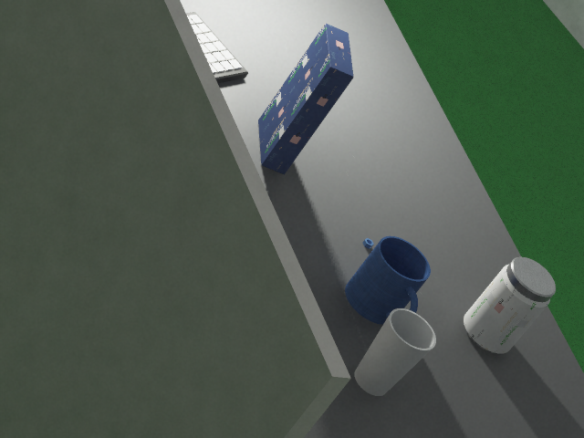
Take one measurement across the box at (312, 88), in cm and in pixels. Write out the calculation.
True size ≈ 21.3 cm
Edges: (261, 163), (348, 37)
Size in the image = √((348 - 261)² + (163 - 37)²) = 153 px
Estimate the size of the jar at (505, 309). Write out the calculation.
True size ≈ 13.8 cm
Edges: (477, 344), (541, 266)
Size in the image = √((541 - 477)² + (344 - 266)²) = 101 px
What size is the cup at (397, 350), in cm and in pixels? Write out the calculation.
True size ≈ 11.8 cm
Edges: (369, 393), (420, 317)
Size in the image = √((420 - 369)² + (393 - 317)²) = 92 px
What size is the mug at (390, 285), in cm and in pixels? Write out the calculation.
True size ≈ 11.8 cm
Edges: (366, 318), (418, 249)
Size in the image = √((418 - 366)² + (318 - 249)²) = 86 px
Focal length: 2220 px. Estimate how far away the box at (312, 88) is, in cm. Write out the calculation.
Depth = focal length · true size / size in the image = 2220 · 21.3 / 153 = 309.1 cm
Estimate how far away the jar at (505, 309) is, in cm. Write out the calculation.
Depth = focal length · true size / size in the image = 2220 · 13.8 / 101 = 303.3 cm
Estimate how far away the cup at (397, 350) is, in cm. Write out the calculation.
Depth = focal length · true size / size in the image = 2220 · 11.8 / 92 = 284.7 cm
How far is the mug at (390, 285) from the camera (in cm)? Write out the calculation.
Depth = focal length · true size / size in the image = 2220 · 11.8 / 86 = 304.6 cm
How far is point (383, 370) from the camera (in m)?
2.818
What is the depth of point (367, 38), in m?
3.495
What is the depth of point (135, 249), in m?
2.126
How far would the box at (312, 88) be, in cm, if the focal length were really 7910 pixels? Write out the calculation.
Depth = focal length · true size / size in the image = 7910 · 21.3 / 153 = 1101.2 cm
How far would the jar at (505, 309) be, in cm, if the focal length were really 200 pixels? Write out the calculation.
Depth = focal length · true size / size in the image = 200 · 13.8 / 101 = 27.3 cm
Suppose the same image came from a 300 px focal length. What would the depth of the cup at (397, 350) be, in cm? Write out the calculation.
Depth = focal length · true size / size in the image = 300 · 11.8 / 92 = 38.5 cm
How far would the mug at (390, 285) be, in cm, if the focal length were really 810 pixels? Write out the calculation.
Depth = focal length · true size / size in the image = 810 · 11.8 / 86 = 111.1 cm
